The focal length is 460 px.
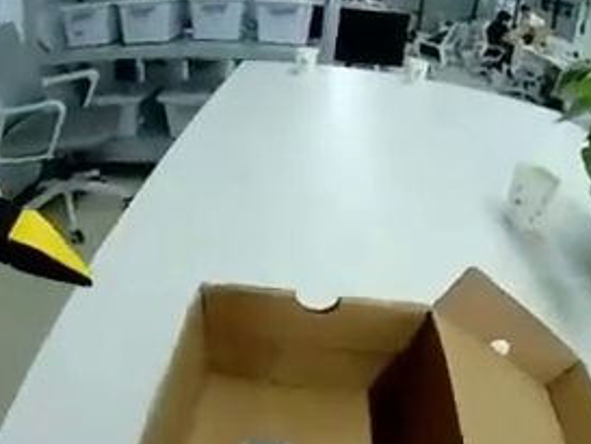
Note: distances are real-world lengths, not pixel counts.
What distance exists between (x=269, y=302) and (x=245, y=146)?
1.615ft

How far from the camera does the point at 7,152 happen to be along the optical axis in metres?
1.597

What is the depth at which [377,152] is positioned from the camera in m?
0.779

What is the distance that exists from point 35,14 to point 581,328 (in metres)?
2.441

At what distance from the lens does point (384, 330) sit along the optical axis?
0.297 metres

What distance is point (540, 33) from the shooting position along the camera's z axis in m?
5.065

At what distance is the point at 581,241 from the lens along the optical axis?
600 mm

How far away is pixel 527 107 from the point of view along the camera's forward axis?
1429mm

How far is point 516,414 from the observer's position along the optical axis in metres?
0.251

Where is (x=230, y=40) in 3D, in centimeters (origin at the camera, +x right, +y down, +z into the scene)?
(-30.9, -91.5, 213.9)

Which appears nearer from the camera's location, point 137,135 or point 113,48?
point 113,48

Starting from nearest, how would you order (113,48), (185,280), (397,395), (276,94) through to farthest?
(397,395) < (185,280) < (276,94) < (113,48)

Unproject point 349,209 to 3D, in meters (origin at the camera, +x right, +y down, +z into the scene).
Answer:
(0.069, -0.017, 0.584)

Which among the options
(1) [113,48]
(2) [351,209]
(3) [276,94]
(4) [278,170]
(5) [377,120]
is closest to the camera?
(2) [351,209]

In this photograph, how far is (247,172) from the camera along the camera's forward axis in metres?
0.652

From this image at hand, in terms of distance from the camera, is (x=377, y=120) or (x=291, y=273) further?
(x=377, y=120)

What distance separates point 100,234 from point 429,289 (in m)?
1.667

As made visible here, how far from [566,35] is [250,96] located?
6.337 meters

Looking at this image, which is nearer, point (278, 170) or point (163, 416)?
point (163, 416)

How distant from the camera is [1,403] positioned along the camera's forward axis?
42.12 inches

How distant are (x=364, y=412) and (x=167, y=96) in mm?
2305

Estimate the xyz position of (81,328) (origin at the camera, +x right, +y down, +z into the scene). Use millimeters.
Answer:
(-186, 87, 357)

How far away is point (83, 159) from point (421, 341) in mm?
2229
